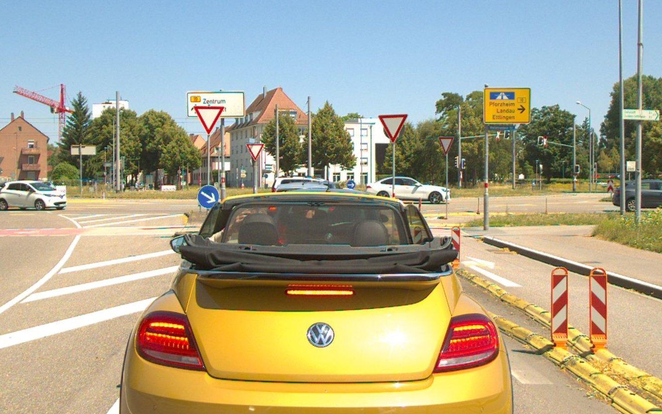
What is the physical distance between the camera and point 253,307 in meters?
3.43

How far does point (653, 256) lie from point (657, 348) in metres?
8.29

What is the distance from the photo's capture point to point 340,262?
3.67 m

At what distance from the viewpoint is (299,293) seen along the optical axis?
347 centimetres

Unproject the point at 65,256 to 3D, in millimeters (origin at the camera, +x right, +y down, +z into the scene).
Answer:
(-5802, 1021, 17452)

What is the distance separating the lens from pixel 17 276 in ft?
44.9

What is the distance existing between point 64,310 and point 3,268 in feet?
20.6

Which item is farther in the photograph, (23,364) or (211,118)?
(211,118)

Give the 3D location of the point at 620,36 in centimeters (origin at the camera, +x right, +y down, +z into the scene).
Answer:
(1187, -668, 3284)

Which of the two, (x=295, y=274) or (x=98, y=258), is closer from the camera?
(x=295, y=274)

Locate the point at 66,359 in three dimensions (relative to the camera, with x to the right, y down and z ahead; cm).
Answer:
(-226, 124, 688)

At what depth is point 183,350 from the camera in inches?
139

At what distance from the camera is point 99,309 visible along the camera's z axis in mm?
9817

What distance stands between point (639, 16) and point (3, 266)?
1642 cm

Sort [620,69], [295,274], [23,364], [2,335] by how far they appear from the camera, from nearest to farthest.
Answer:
[295,274] → [23,364] → [2,335] → [620,69]

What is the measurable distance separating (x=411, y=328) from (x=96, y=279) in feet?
34.3

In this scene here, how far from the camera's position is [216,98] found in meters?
25.3

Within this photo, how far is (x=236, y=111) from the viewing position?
2539cm

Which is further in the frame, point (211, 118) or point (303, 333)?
point (211, 118)

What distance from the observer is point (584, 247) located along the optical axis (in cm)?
1771

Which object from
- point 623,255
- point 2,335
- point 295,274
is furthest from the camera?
point 623,255

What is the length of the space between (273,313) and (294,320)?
0.37ft

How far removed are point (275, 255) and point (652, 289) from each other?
935 cm
